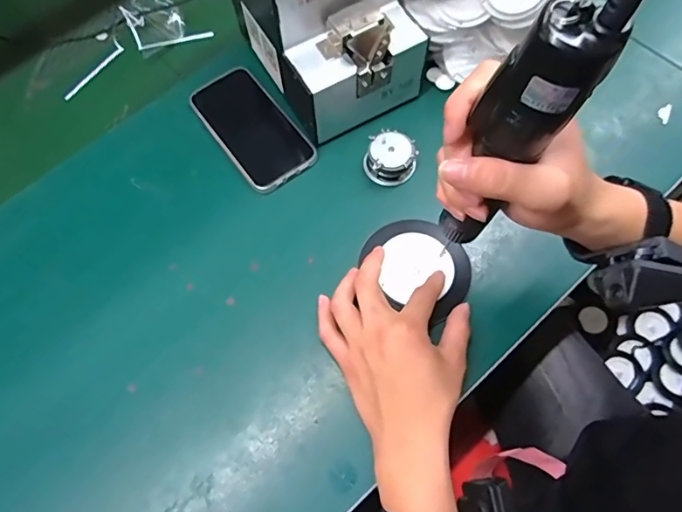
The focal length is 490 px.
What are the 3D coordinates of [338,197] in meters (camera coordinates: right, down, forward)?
(-0.003, -0.057, 0.479)

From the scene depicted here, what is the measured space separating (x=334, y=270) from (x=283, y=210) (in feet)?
0.260

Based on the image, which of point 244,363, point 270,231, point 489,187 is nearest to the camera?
point 489,187

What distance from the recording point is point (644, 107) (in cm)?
50.9

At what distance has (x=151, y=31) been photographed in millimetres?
588

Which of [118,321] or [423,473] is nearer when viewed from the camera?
[423,473]

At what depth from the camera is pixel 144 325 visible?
1.399ft

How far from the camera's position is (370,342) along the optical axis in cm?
38.4

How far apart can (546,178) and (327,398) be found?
0.246 metres

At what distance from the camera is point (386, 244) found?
0.452 meters

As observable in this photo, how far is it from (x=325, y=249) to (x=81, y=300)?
22.7 cm

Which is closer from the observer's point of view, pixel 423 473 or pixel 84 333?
pixel 423 473

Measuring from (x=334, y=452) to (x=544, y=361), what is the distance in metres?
0.316

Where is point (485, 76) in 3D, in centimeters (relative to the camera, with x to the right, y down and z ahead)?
(7.8, -9.7, 26.8)

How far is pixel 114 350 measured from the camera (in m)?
0.416

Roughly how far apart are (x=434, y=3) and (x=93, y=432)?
48.6cm

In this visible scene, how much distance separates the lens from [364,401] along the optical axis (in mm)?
380

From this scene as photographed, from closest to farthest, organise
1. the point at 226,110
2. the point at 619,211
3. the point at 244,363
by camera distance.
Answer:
the point at 619,211 → the point at 244,363 → the point at 226,110

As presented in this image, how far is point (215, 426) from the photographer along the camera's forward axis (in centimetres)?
39.8

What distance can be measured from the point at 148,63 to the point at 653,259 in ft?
1.794

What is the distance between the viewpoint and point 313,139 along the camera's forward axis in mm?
488

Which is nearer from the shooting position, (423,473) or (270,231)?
(423,473)

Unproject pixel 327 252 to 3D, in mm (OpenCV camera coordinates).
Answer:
(-13, -3, 453)
